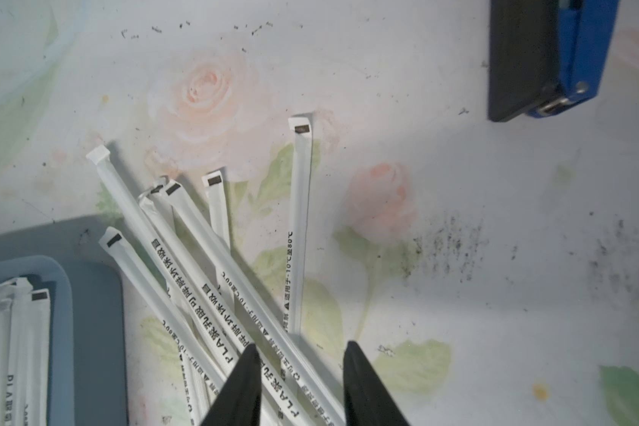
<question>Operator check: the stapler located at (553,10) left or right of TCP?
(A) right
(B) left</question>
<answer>A</answer>
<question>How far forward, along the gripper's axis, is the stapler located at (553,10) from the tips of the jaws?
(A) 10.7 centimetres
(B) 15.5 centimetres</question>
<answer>A</answer>
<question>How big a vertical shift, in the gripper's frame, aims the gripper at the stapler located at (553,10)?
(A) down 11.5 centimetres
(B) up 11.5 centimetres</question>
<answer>B</answer>
